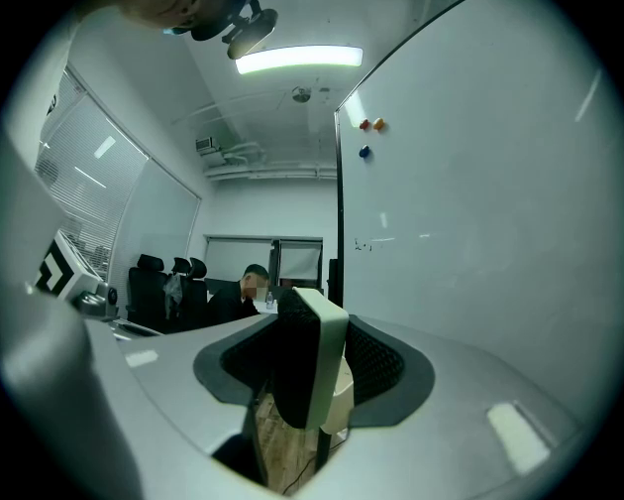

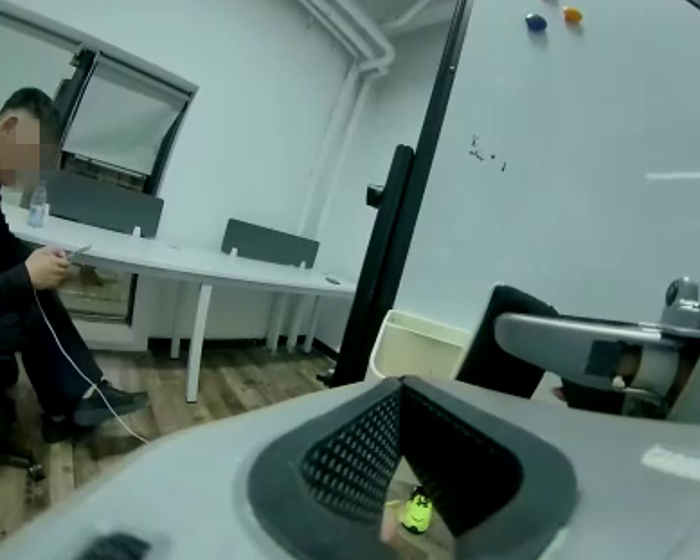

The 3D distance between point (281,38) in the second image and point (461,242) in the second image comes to 8 feet.
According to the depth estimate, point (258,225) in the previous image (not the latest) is 8 feet from the camera.
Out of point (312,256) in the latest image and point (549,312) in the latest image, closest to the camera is point (549,312) in the latest image.
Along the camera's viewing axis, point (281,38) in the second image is 5 feet out.
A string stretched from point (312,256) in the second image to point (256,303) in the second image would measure 2 feet.
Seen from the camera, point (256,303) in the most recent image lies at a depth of 7 feet.
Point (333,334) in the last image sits 8 feet from the camera.
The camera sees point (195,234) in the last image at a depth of 6 feet.
